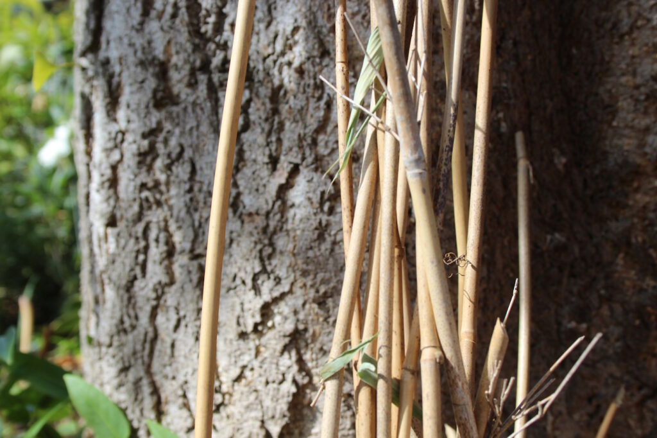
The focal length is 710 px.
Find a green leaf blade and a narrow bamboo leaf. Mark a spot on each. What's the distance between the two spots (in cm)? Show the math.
Green leaf blade: at (344, 359), depth ~ 42.5 cm
Narrow bamboo leaf: at (361, 94), depth ~ 41.8 cm
Difference across the image ~ 15.8 cm
Depth difference = 42.5 - 41.8 = 0.7 cm
Straight-line distance = sqrt(difference across the image**2 + depth difference**2) = sqrt(15.8**2 + 0.7**2) = 15.8 cm
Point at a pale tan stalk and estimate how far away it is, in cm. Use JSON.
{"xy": [350, 288], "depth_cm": 43.7}
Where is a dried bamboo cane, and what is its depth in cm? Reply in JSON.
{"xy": [524, 276], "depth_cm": 54.5}
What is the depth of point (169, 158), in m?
0.637
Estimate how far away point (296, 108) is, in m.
0.585
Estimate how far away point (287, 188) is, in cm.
59.5
